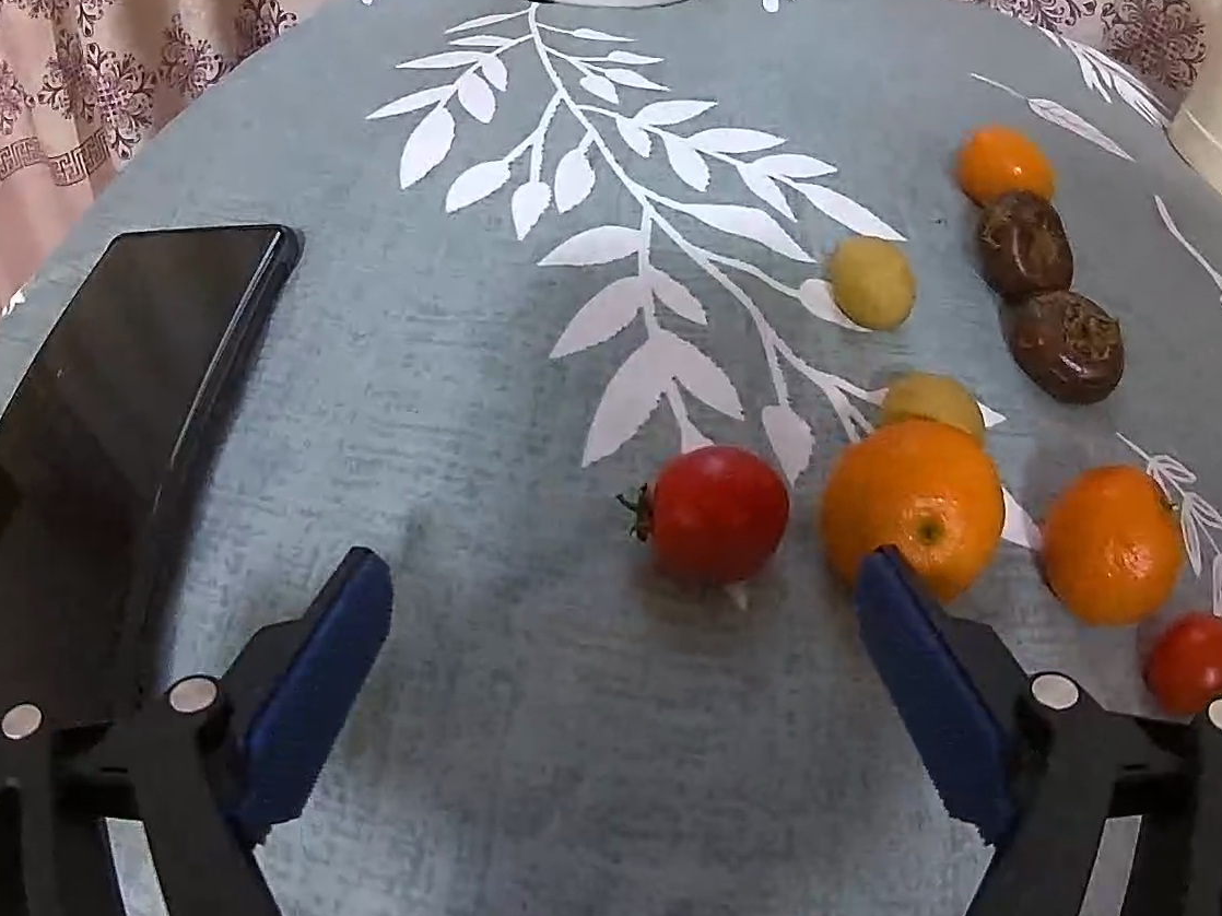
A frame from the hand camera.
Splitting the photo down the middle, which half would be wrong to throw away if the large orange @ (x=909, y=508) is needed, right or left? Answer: right
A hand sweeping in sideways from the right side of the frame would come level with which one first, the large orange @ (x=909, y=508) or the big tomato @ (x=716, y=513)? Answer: the large orange
